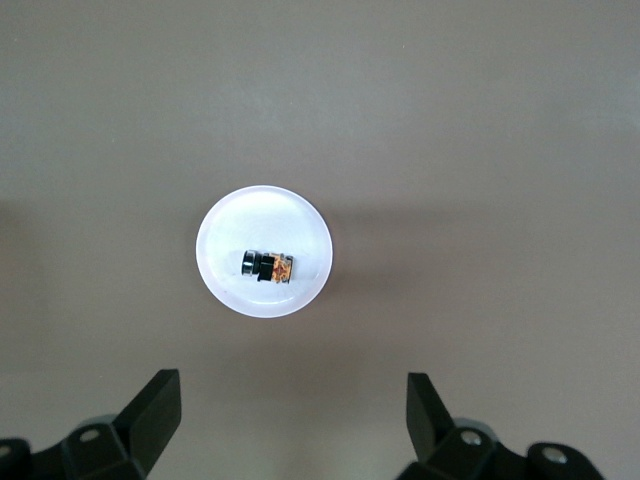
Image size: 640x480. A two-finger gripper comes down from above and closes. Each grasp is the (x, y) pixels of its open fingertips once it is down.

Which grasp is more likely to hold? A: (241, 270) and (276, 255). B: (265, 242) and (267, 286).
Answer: B

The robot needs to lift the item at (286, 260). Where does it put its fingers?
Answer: [[246, 241], [275, 286]]

